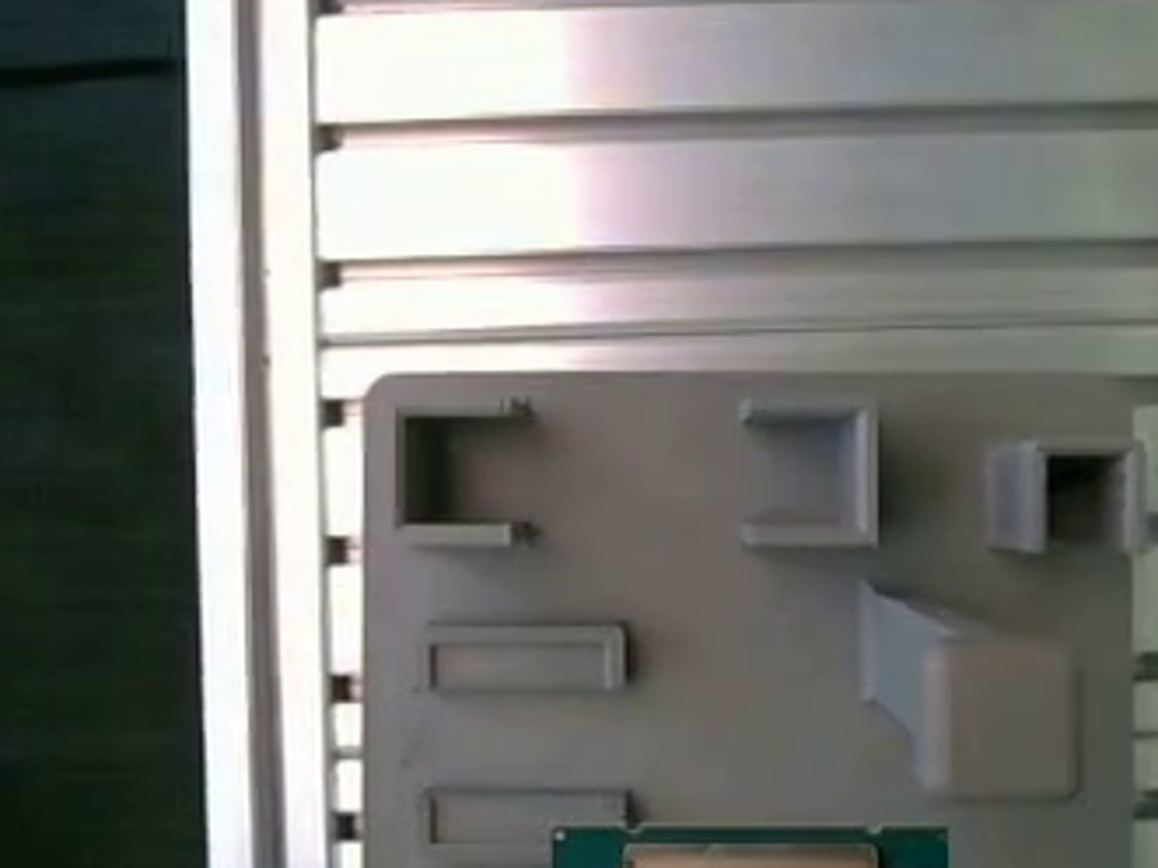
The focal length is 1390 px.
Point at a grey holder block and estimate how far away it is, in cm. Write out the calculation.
Position in the image: (977, 694)
Endpoints: (969, 621), (969, 799)
Size in pixels = 799 - 621 = 178 px
Real size ≈ 3.2 cm
Depth = focal length · real size / size in pixels = 1390 · 3.2 / 178 = 25.0 cm
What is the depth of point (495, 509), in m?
0.393
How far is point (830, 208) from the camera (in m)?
0.398
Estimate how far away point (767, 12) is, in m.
0.398
